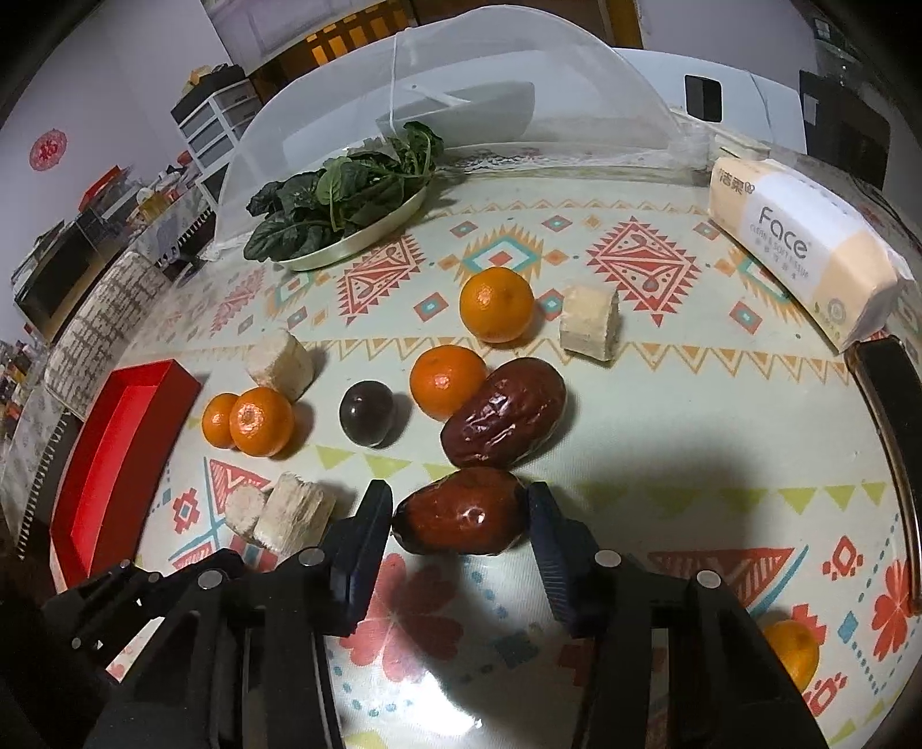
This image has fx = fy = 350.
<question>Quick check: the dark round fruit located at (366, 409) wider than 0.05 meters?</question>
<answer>no</answer>
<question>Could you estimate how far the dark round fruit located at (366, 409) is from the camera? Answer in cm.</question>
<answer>about 14.6 centimeters</answer>
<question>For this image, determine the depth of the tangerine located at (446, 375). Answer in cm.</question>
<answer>about 13.6 centimeters</answer>
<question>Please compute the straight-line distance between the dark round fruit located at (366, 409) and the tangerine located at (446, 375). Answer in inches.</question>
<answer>about 1.5 inches</answer>
